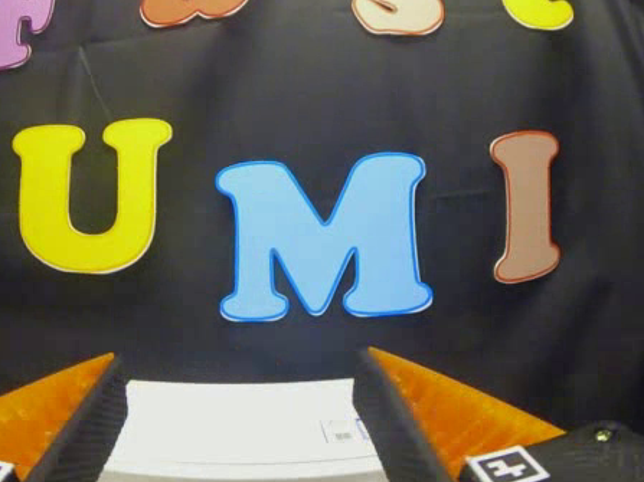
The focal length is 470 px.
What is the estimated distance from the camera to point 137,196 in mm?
739

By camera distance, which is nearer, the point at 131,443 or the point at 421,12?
the point at 131,443

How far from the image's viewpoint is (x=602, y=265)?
2.611 feet

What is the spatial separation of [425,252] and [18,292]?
0.715 metres

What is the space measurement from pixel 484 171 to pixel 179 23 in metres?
0.632

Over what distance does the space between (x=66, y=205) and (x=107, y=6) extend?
466 mm

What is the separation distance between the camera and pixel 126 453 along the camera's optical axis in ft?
1.394

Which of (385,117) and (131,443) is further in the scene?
(385,117)

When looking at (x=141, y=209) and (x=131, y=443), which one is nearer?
(x=131, y=443)

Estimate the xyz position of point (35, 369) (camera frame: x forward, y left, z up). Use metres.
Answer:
(0.727, 0.506, -0.294)

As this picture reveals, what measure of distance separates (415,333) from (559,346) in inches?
12.10

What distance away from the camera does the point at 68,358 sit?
73.2 centimetres

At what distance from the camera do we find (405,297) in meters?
0.764

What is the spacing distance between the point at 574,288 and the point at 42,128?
3.419ft

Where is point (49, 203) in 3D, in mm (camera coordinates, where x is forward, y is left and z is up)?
(726, 473, 63)

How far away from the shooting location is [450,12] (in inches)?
30.97

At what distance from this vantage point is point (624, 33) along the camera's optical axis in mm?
774

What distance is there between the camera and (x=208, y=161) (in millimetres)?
748

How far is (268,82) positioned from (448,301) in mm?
522

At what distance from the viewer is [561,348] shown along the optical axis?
2.647ft

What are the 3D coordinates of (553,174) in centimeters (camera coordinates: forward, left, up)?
(79.1, -43.2, 12.1)
